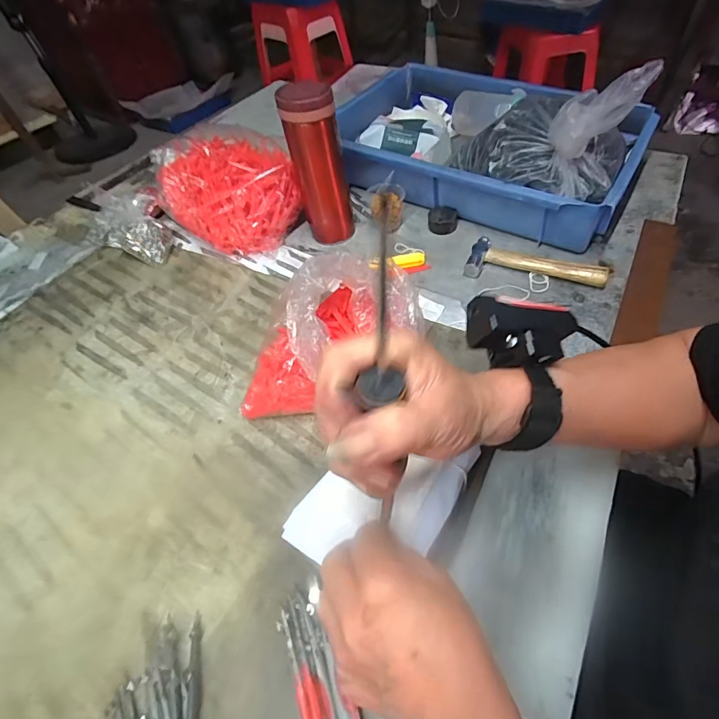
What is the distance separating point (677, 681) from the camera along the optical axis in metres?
0.23

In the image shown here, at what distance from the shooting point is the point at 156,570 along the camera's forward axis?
1.225 feet

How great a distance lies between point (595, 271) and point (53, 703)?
0.57m

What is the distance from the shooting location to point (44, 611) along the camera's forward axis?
37.3 centimetres

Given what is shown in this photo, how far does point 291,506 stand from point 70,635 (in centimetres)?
16.3

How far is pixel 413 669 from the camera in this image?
23.0 centimetres

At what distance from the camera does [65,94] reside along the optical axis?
2.21 m

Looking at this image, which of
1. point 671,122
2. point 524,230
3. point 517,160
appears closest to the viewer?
point 517,160

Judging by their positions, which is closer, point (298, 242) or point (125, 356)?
point (125, 356)

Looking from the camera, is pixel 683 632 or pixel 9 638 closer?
pixel 683 632

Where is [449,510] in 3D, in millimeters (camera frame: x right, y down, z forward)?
(67, 105, 326)

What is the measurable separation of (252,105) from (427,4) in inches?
63.52

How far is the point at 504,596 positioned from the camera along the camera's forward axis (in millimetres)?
314

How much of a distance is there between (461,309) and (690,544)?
293 mm

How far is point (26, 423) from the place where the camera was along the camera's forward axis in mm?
469

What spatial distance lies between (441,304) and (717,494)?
304mm

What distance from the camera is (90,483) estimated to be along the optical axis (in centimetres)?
42.7

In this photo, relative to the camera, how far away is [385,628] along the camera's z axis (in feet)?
0.77

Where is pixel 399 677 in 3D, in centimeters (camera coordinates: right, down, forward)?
(2.2, 15.0, 23.3)

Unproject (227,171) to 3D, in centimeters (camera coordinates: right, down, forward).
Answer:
(-15.7, -23.4, 53.5)

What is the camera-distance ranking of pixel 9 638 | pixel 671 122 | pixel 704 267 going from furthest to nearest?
pixel 671 122 > pixel 704 267 > pixel 9 638

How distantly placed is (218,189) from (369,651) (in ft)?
1.64

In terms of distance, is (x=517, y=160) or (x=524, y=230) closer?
(x=517, y=160)
